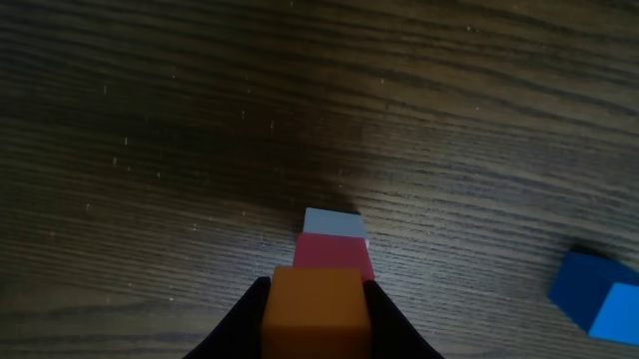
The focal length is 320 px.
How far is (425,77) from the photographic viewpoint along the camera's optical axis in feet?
0.436

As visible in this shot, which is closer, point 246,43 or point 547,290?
point 246,43

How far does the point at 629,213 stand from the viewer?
0.145 meters

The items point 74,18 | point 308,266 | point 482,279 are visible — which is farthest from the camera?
point 482,279

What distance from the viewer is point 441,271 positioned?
6.10 inches

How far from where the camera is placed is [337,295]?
0.084 m

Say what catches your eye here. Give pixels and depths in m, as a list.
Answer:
- grey cube [336, 222]: 0.138 m
- red cube [333, 250]: 0.113 m
- orange cube [314, 310]: 0.079 m
- blue cube [601, 290]: 0.130 m

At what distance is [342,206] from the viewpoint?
0.148 meters

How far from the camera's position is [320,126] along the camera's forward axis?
0.456 ft

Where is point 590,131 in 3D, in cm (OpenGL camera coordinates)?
(11.8, 2.1, -13.6)

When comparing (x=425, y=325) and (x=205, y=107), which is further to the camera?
(x=425, y=325)

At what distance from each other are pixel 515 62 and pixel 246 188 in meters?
0.125

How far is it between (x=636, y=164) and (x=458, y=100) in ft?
0.275

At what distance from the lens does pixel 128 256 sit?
6.19 inches

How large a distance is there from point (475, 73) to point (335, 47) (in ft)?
0.191

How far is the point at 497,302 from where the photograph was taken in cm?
15.8

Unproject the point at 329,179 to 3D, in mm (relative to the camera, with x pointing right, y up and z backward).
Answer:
(8, 0, -145)

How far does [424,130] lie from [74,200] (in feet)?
0.536
